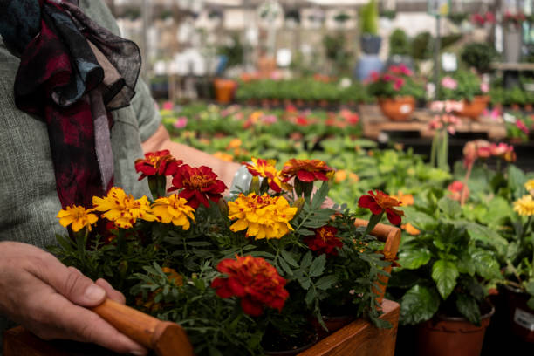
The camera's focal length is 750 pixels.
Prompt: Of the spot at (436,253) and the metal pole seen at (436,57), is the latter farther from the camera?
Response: Yes

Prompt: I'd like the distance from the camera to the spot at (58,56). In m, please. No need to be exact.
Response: 2.3 meters

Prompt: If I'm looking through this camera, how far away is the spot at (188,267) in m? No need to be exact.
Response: 2.1 meters

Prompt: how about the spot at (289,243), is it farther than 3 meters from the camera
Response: No

